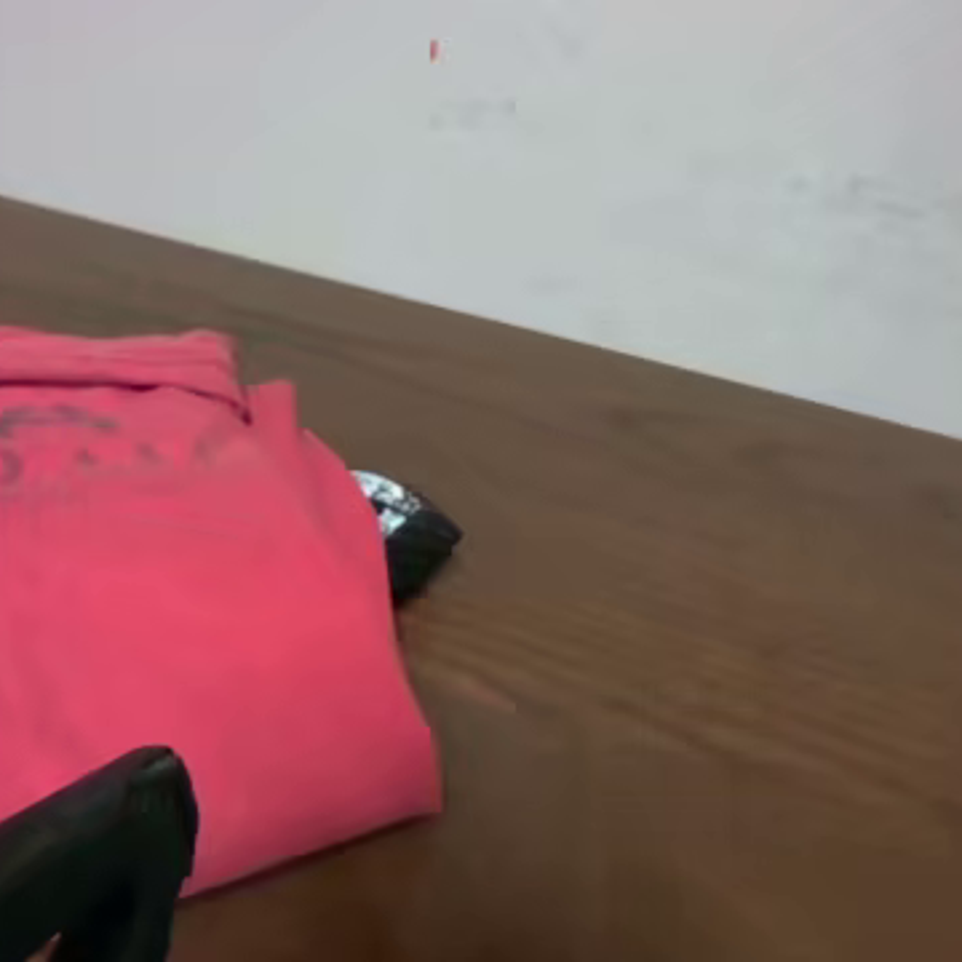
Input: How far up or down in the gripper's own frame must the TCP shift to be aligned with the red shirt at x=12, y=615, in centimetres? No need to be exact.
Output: 6 centimetres down
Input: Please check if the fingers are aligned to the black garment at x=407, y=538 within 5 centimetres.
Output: no
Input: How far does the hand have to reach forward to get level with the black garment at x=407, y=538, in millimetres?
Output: around 228 millimetres
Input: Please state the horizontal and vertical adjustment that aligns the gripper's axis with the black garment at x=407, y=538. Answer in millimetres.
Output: 79 millimetres left / 99 millimetres down
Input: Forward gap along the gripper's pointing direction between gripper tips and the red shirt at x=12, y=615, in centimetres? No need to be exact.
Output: around 12 centimetres
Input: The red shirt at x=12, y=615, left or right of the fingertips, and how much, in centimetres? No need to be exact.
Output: 16 centimetres left
